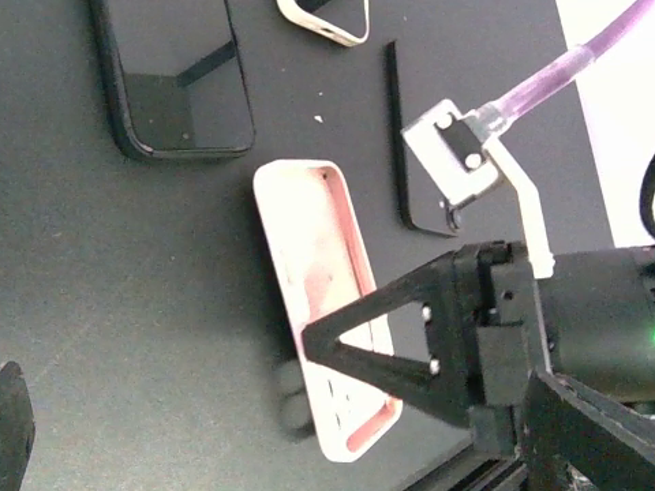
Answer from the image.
If a hook dragged the phone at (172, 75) horizontally until it lined up with the picture's centre, would it move right or left?
Right.
In a right-to-left scan of the image, is the phone met after or before the midpoint?
After.
